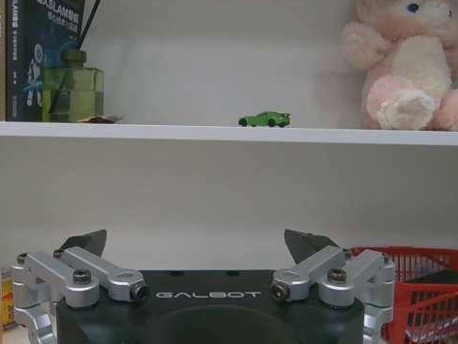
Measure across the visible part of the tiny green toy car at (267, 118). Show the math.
Actual size ≈ 7.8 cm
Endpoints: (240, 118), (290, 119)
Apparent size = √((290 − 240)² + (119 − 118)²) = 50 px
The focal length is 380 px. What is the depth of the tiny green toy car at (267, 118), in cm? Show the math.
Depth = focal length × actual size / apparent size = 380 × 7.8 / 50 = 59.3 cm
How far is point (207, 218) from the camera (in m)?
0.75
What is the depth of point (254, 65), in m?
0.73
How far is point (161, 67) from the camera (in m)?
0.73
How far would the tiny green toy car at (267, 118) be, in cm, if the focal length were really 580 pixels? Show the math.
Depth = focal length × actual size / apparent size = 580 × 7.8 / 50 = 90.5 cm
